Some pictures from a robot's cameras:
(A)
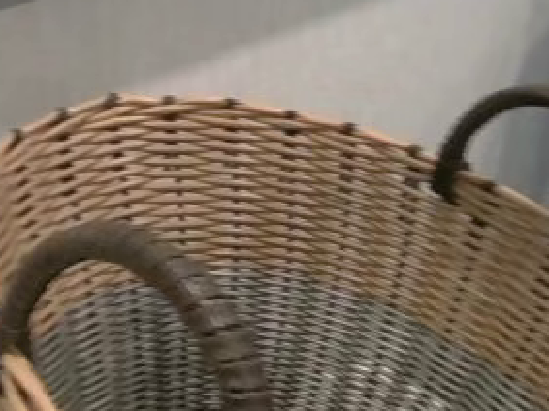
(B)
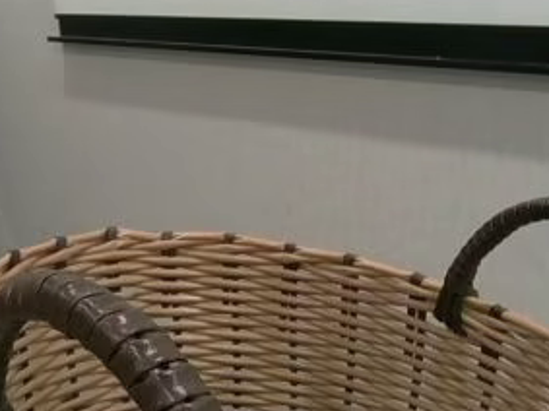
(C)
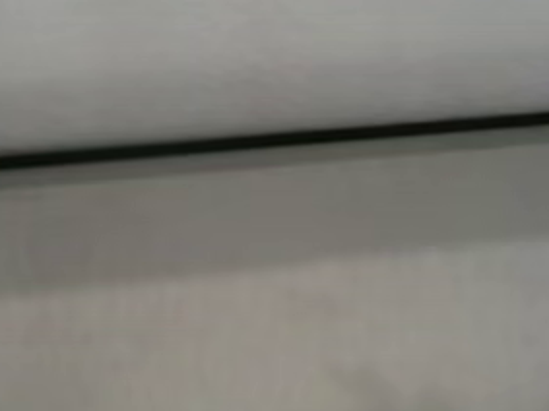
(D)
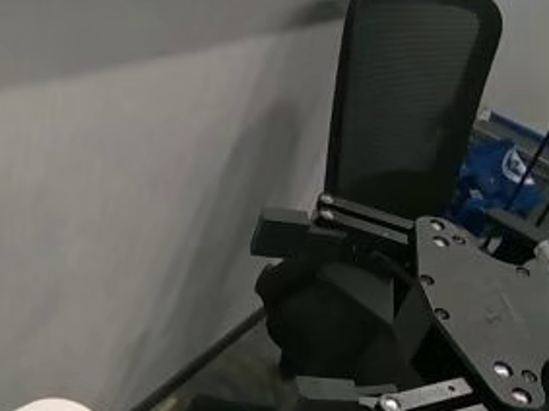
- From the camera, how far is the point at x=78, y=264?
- 1012 mm.
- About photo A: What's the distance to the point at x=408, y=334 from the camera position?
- 491 mm.
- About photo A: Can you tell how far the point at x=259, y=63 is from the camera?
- 722 mm.
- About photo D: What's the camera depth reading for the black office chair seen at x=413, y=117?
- 1279 mm.
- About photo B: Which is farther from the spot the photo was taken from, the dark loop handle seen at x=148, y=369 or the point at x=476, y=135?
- The point at x=476, y=135.
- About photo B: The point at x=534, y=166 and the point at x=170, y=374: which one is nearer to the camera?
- The point at x=170, y=374.
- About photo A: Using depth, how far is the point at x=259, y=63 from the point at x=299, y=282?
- 276 mm.
